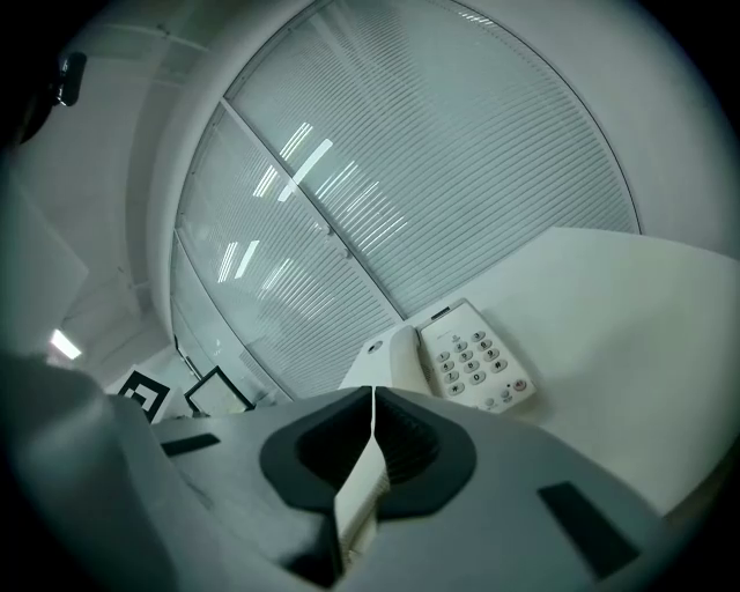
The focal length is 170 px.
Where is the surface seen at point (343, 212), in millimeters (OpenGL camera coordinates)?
(-101, 306, -601)

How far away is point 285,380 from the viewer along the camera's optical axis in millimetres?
1109

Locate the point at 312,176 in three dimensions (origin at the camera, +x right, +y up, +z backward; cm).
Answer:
(-22.5, 45.7, -57.6)

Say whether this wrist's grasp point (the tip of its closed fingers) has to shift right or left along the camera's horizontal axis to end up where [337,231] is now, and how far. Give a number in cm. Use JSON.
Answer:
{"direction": "left", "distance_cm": 12.3}

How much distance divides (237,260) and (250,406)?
1187 millimetres

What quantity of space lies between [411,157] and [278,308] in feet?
2.91

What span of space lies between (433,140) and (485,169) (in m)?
0.19

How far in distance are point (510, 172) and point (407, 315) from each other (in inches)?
24.19

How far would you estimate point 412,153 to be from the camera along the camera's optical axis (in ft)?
1.52

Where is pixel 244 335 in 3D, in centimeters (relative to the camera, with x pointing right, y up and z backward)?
(-89.9, -28.7, -106.4)

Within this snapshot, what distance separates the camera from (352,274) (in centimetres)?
66.4

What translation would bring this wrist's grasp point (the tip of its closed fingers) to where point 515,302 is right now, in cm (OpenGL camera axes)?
(32.5, 3.8, -21.7)

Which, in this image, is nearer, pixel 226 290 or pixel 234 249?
pixel 234 249

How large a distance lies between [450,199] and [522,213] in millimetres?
243

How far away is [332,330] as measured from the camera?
794mm

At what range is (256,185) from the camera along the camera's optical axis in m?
0.64

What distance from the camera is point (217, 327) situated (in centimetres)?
118.0

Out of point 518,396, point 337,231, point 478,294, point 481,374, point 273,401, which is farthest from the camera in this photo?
point 273,401

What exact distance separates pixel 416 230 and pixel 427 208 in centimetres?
7.9

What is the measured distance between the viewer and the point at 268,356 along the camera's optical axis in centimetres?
105.2

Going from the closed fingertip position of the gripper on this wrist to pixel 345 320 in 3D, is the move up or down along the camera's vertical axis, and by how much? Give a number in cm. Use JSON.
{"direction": "down", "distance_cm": 5.8}

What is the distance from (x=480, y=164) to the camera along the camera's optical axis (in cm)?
41.5

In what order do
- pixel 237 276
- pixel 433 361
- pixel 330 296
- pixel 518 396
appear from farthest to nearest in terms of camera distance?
pixel 237 276 > pixel 330 296 > pixel 433 361 > pixel 518 396

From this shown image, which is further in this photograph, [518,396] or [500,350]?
[500,350]

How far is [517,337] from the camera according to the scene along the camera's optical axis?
0.830ft

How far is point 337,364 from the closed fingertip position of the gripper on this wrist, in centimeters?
84.6

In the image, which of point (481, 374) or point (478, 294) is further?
point (478, 294)
